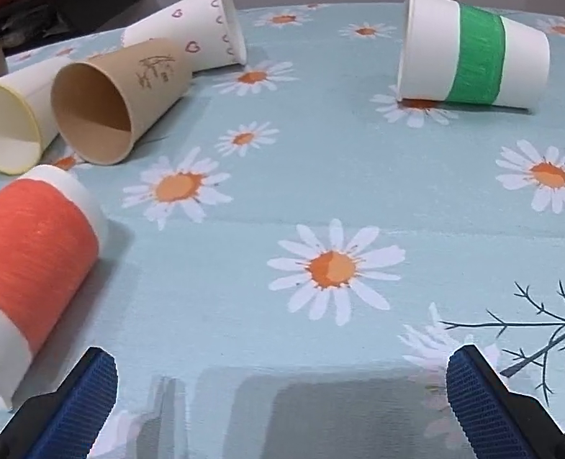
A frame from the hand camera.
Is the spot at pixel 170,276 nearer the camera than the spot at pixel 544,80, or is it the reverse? Pretty sure it's the spot at pixel 170,276.
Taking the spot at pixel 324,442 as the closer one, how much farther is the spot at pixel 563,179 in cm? Around 7.2 cm deeper.
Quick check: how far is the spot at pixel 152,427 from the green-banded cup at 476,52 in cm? roughly 24.5 cm
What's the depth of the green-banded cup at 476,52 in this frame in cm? The green-banded cup at 476,52 sits about 22.1 cm away.
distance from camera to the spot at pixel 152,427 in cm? 13.9 cm.
